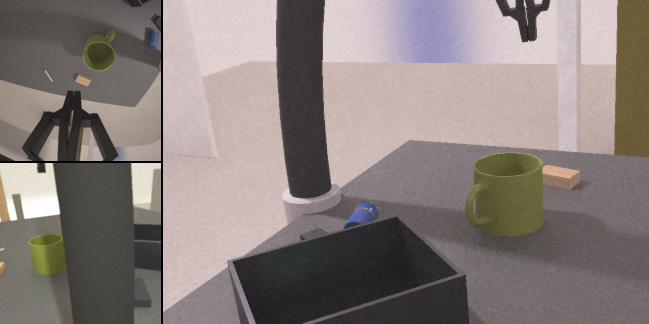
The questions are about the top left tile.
Question: Pixel column 146, row 27 is how far from the camera? A rough figure will do.
Answer: 10 in

Question: Find the distance between the block @ column 83, row 79 and the camera. A rough figure will do.
Answer: 16 in

Question: The mug @ column 99, row 52 to the block @ column 83, row 79, how far? A rough figure will do.
Answer: 5 in

Question: Is the gap between the camera and the battery @ column 153, row 40 smaller than 4 in?
Answer: no

